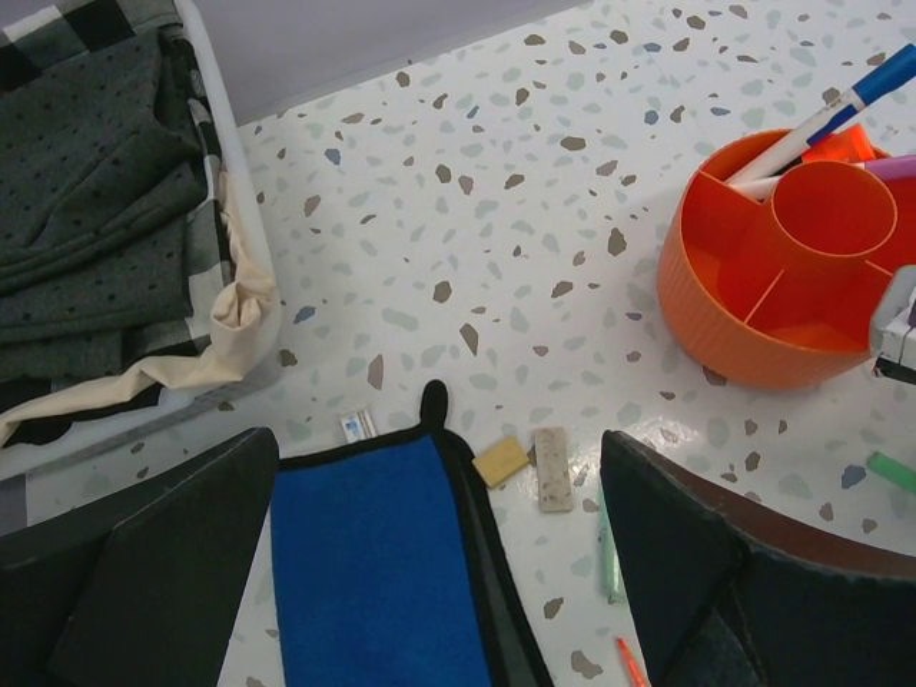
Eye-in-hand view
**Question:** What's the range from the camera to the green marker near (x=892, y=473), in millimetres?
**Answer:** 352 mm

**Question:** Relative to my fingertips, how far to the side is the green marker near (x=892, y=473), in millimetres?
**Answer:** Right by 281 mm

